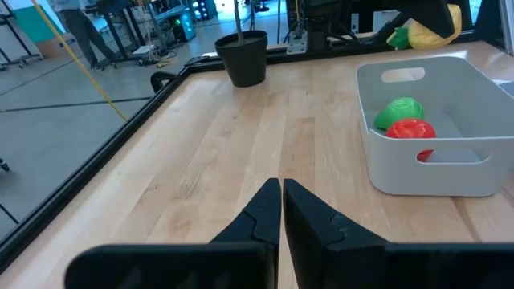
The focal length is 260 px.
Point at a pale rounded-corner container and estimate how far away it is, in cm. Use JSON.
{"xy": [468, 105], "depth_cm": 32.7}
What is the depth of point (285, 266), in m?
0.247
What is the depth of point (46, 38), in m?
5.086
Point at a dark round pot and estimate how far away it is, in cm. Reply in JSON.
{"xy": [243, 57], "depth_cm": 54.9}
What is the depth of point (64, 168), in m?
2.064
